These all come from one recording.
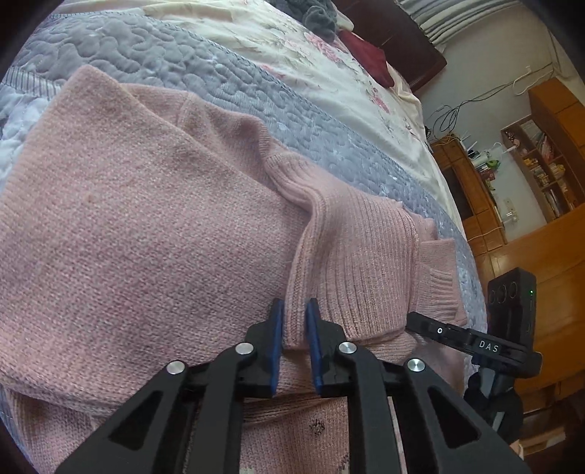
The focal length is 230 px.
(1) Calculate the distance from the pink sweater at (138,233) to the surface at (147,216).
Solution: roughly 0.4 inches
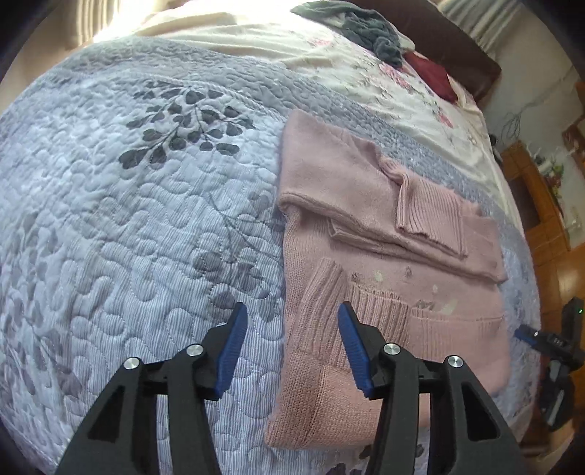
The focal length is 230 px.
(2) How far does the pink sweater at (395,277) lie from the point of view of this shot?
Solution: The depth is 9.2 inches.
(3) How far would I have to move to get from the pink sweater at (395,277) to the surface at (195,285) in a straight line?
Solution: ~8.1 inches
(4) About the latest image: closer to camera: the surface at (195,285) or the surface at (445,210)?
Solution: Going with the surface at (195,285).
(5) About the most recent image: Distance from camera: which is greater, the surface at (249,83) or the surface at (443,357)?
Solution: Looks like the surface at (249,83).
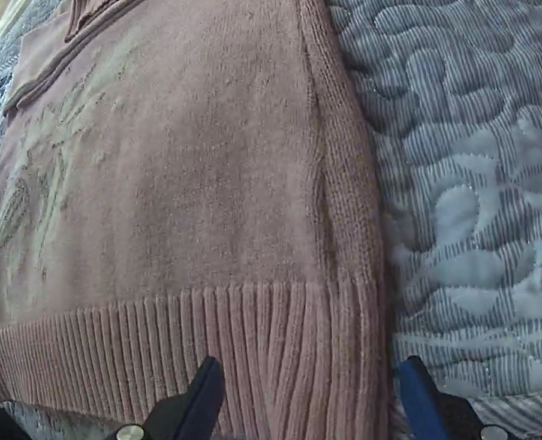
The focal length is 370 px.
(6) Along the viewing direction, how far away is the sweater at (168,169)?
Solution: Looks like 7.9 inches.
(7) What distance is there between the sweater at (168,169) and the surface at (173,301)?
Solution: roughly 2.9 inches
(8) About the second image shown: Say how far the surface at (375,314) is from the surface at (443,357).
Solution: Roughly 5.4 inches.
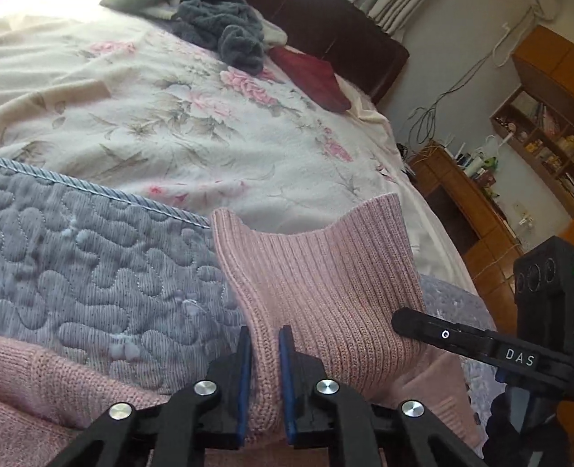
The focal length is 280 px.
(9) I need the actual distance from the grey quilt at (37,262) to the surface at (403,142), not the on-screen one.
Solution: roughly 88.6 inches
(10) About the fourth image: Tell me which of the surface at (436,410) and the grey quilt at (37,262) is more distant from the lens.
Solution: The surface at (436,410) is further.
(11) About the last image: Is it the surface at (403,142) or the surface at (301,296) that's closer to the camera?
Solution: The surface at (301,296), I think.
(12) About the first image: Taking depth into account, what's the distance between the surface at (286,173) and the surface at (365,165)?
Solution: ~7.4 inches
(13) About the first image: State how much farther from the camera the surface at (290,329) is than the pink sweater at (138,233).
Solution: Estimated 1.1 inches.
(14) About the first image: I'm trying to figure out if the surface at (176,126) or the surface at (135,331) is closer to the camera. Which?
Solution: The surface at (135,331) is closest.
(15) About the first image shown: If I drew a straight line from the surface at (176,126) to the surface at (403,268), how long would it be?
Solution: Around 8.5 inches.
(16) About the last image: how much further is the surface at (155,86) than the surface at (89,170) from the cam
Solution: Roughly 6.3 inches farther from the camera.
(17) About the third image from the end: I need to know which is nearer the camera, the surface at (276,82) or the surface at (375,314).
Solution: Should be the surface at (375,314).
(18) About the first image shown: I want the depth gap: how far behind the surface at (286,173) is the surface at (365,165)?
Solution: 5.5 inches.
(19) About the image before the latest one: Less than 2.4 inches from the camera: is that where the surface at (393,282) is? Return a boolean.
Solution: false
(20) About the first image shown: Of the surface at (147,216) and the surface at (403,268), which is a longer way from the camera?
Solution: I think the surface at (403,268).
